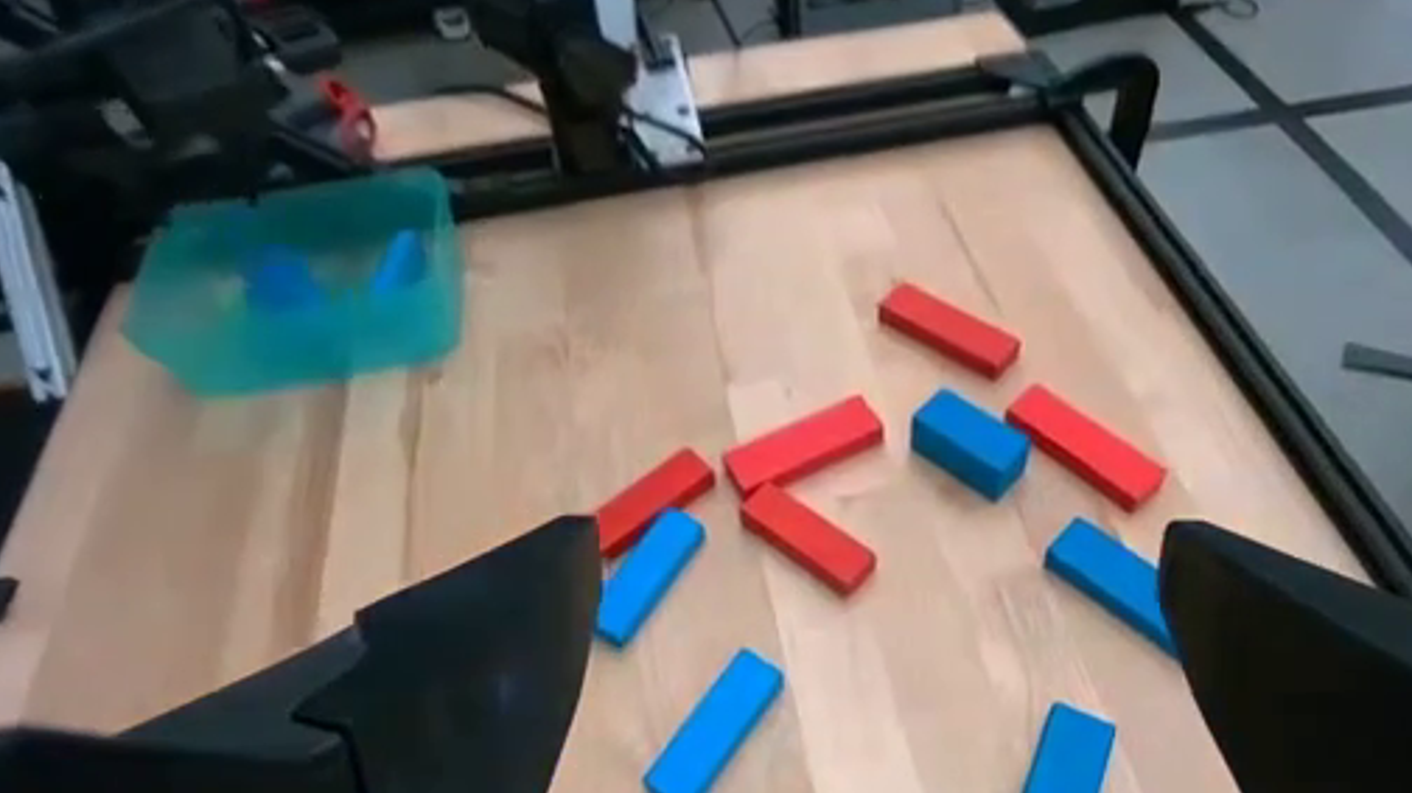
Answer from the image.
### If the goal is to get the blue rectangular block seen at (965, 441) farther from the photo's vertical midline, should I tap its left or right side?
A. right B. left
B.

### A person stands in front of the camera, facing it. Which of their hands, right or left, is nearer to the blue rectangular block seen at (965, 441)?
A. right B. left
B.

